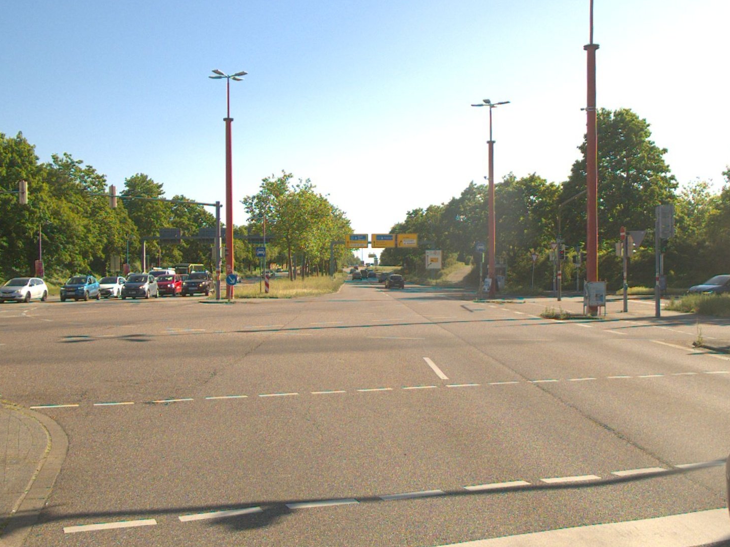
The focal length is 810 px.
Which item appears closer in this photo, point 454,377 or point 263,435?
point 263,435

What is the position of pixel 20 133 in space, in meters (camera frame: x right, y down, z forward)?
(-27.71, -10.73, 65.11)

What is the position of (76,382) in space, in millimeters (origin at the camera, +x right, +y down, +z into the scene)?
(-4168, 1500, 11691)

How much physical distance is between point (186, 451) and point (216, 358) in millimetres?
7699

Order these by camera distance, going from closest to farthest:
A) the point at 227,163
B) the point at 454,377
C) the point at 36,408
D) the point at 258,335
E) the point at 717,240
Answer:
the point at 36,408 → the point at 454,377 → the point at 258,335 → the point at 227,163 → the point at 717,240

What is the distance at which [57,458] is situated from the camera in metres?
6.97

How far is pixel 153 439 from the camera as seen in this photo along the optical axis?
7746 millimetres

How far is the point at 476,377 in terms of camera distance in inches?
495

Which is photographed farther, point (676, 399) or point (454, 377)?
point (454, 377)

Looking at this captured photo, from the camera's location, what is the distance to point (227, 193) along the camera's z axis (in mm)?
47769

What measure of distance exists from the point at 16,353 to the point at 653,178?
62747mm

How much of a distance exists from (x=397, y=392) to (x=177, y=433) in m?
3.69

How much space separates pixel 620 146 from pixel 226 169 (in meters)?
33.7

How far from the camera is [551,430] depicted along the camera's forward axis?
8.37 metres

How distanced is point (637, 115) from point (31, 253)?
184 feet

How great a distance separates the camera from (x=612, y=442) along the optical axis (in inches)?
301

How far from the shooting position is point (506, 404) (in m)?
10.1

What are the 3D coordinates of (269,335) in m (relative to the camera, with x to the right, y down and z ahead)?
(-2.39, 1.48, 20.29)

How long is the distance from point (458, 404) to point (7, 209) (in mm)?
60475

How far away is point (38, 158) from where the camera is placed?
7015 centimetres

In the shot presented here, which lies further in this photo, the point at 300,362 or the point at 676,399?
the point at 300,362

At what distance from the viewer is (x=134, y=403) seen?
10.0 meters

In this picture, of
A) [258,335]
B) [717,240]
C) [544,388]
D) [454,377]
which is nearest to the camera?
[544,388]
